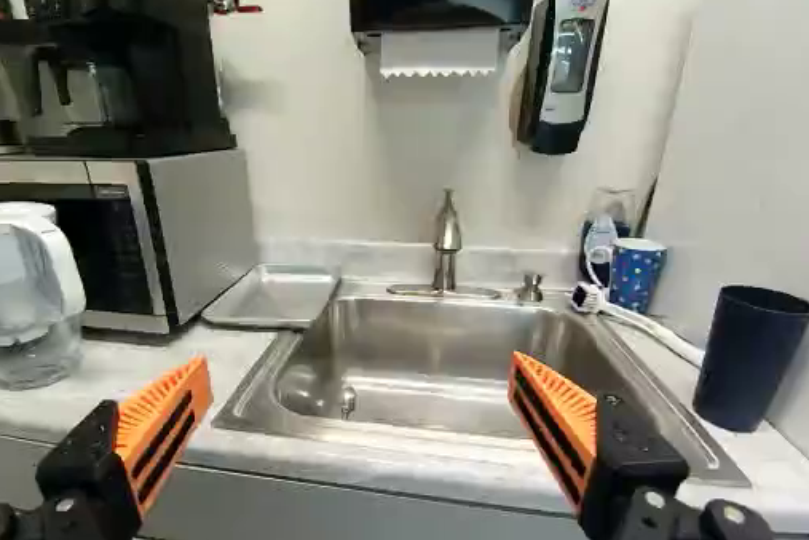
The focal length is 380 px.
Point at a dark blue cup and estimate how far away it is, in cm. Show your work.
Location: (750, 360)
Edges: (725, 429), (771, 290)
Size in pixels = √((771 - 725)² + (429 - 290)²) = 146 px
Physical size ≈ 18.2 cm
Distance = focal length · physical size / size in pixels = 380 · 18.2 / 146 = 47.4 cm
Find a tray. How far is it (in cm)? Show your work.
Location: (273, 297)
Edges: (220, 296), (331, 296)
Size in pixels = 331 - 220 = 111 px
Physical size ≈ 23.6 cm
Distance = focal length · physical size / size in pixels = 380 · 23.6 / 111 = 80.8 cm
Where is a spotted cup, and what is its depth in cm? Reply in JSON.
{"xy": [639, 273], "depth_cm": 72.8}
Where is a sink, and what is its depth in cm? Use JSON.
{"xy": [430, 373], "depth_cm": 87.6}
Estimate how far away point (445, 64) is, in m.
0.654
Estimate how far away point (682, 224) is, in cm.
68.9
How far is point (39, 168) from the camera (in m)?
0.581
